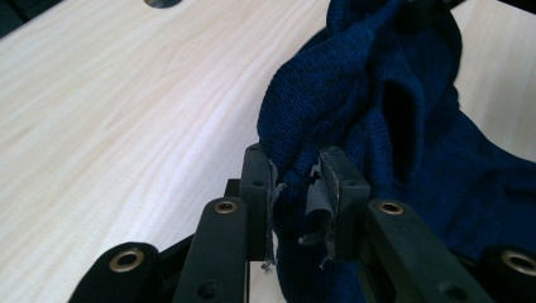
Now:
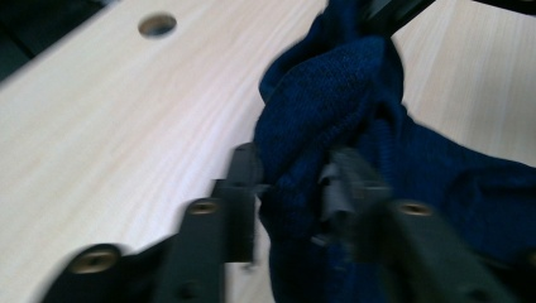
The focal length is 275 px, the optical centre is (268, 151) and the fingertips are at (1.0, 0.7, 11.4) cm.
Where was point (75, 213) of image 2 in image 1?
[66, 188]
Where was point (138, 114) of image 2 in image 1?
[139, 87]
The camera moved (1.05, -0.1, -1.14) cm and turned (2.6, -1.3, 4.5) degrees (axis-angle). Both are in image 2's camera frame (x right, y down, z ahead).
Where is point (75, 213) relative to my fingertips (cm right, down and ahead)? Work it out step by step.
Match in image 1: (66, 188)
Lens distortion: small
Without the rotation = (66, 188) rotated by (-2.6, 1.3, -4.5) degrees = (78, 216)
Shift in x = 78 - 75 = 3 px, too small to triangulate
Depth by eye ≈ 23.5 cm
Right of the camera ≈ -16.7 cm
Down from the camera ≈ 5.4 cm
From the fingertips = (right, down, depth) - fingertips = (-16.7, 5.4, 23.5) - (1.0, 0.7, 11.4) = (-17.7, 4.7, 12.1) cm
Between the fingers? no
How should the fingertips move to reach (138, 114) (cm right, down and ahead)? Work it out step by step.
Match in image 1: (139, 87)
Lens distortion: small
Without the rotation = (139, 87) rotated by (-2.6, 1.3, -4.5) degrees = (144, 110)
Shift in x = 144 - 138 = 6 px, too small to triangulate
Depth by eye ≈ 28.7 cm
Right of the camera = (x - centre x) * depth / focal length = (138 - 268) * 28.7 / 275 = -13.6 cm
Down from the camera = (y - centre y) * depth / focal length = (114 - 151) * 28.7 / 275 = -3.9 cm
From the fingertips = (right, down, depth) - fingertips = (-13.6, -3.9, 28.7) - (1.0, 0.7, 11.4) = (-14.6, -4.6, 17.3) cm
Between the fingers? no
